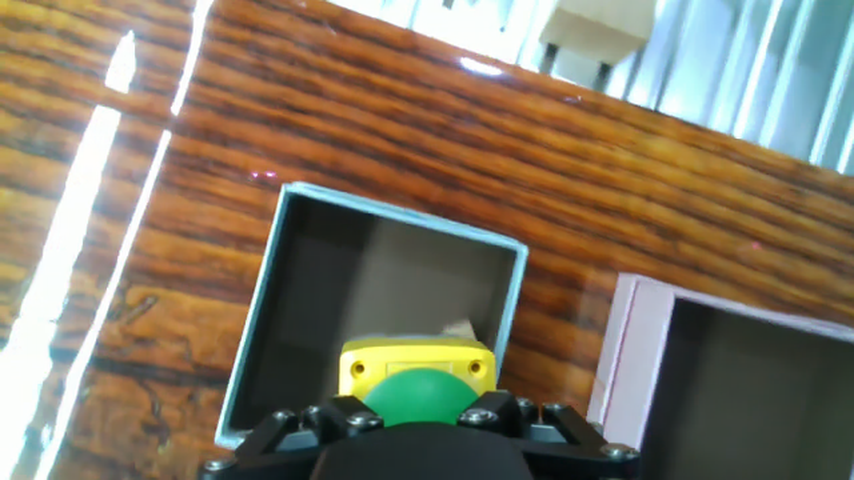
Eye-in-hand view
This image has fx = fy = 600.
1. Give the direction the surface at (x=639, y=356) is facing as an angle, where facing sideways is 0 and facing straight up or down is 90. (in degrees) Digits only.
3
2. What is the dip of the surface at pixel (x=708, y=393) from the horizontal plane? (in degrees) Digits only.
1
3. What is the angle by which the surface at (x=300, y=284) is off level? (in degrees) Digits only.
5
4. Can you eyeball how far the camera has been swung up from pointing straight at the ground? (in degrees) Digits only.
2
